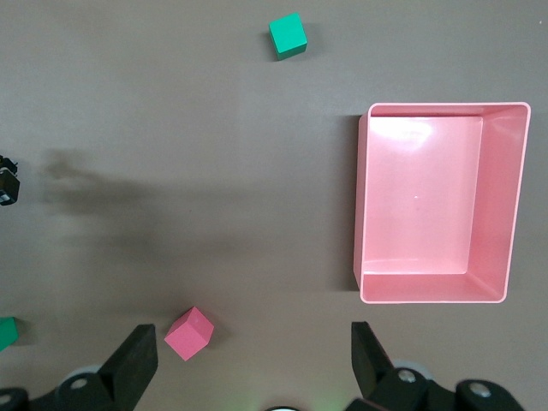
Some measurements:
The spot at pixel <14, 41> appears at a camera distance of 57.7cm.
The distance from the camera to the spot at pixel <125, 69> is 58.4cm.
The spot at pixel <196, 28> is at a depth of 56.9cm.
